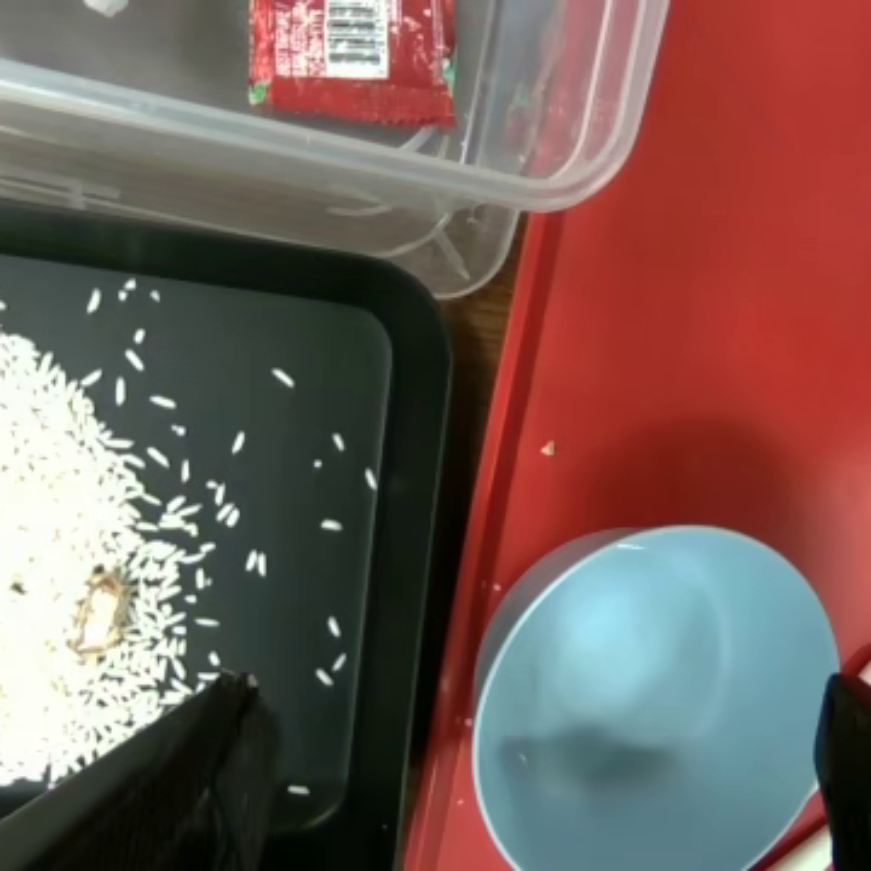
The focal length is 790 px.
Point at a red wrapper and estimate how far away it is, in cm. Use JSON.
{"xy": [349, 56], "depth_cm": 21.2}
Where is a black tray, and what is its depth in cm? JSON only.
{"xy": [330, 315], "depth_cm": 23.0}
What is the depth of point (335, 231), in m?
0.228
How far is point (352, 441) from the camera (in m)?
0.237
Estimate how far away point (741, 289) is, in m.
0.272
